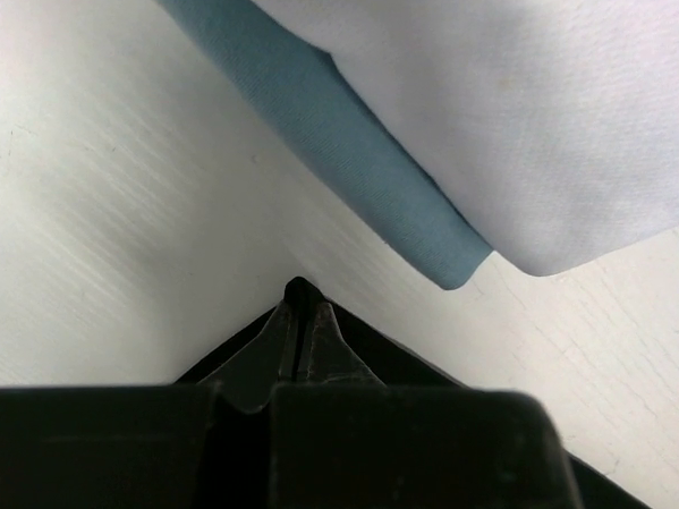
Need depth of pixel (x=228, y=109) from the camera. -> The depth is 12.8 cm.
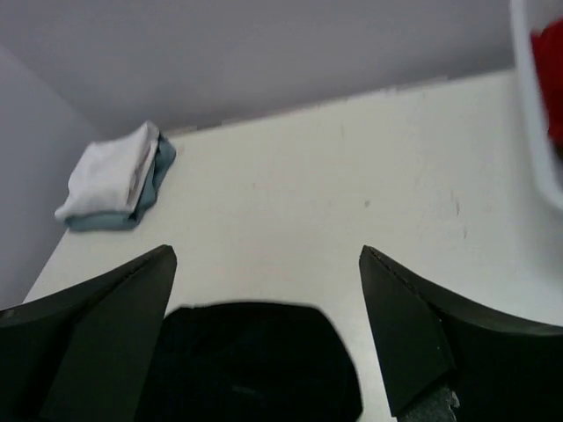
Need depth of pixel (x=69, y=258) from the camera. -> The depth is 73.4 cm.
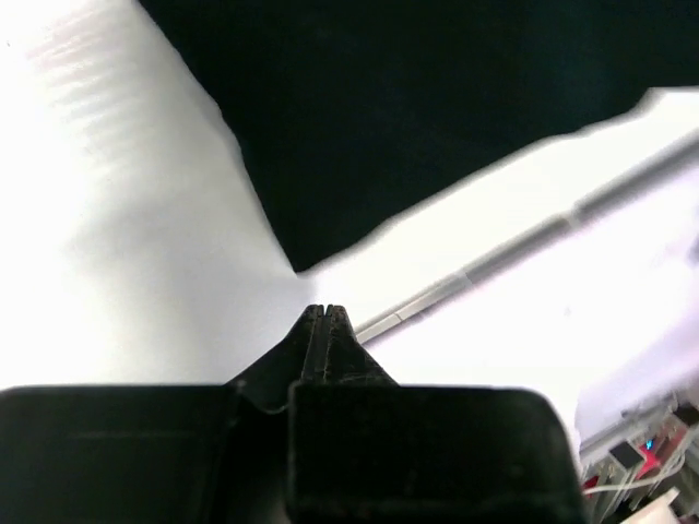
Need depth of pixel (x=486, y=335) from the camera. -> The depth is 24.8 cm.
